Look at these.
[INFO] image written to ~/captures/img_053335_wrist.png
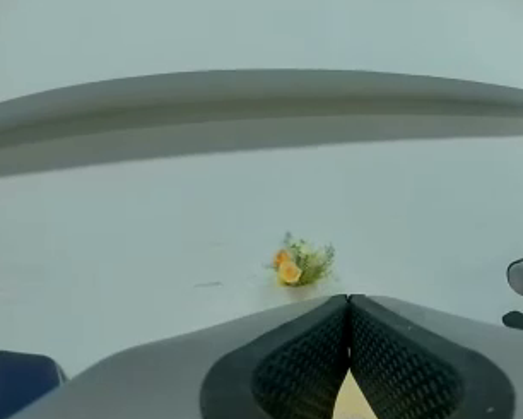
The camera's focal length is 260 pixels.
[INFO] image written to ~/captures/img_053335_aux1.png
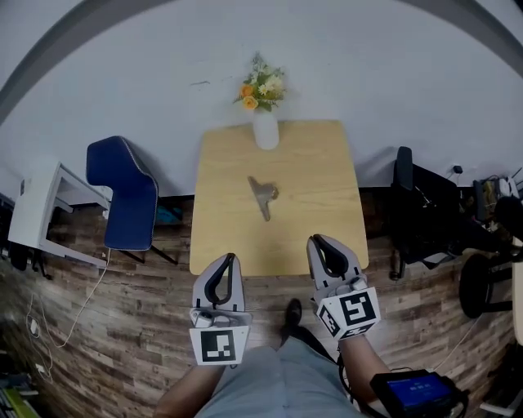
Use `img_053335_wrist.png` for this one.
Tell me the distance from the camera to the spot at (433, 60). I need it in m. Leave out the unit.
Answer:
0.653
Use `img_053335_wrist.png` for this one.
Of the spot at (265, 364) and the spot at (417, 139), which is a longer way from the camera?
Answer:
spot at (417, 139)
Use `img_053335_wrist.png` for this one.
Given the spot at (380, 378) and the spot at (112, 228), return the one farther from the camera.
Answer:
spot at (112, 228)
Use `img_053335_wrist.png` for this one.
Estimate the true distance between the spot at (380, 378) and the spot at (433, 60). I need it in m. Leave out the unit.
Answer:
0.965
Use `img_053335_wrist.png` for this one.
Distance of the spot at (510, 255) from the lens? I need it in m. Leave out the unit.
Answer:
0.754
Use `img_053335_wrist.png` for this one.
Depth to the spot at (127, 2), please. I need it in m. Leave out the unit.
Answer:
0.651
